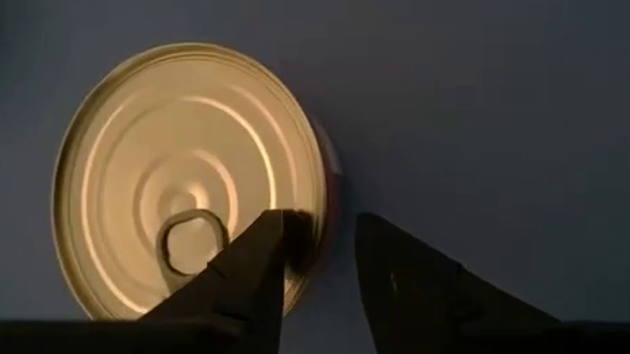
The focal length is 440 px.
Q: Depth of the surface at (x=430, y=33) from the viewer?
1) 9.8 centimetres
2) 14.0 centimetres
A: 2)
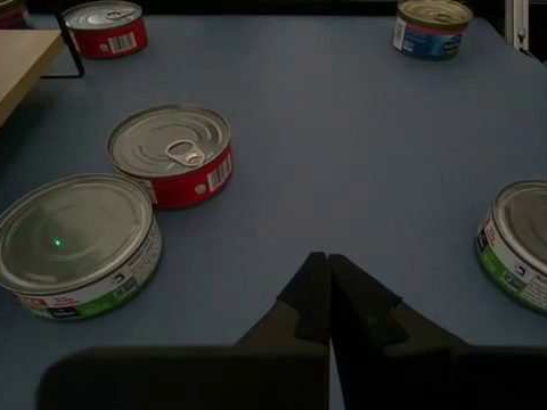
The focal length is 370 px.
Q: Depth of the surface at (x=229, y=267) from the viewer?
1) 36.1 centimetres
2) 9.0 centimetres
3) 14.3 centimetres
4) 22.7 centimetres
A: 4)
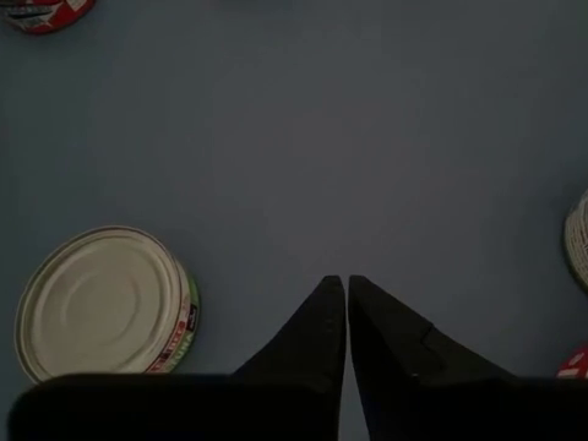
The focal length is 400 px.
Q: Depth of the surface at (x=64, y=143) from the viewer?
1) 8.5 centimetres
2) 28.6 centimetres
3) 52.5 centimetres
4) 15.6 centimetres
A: 2)
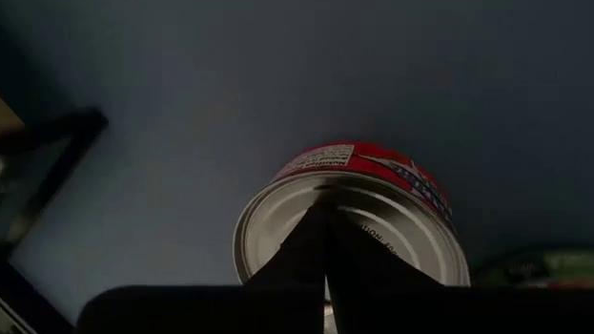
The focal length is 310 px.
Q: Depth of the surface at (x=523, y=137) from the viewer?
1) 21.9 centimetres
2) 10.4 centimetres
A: 2)
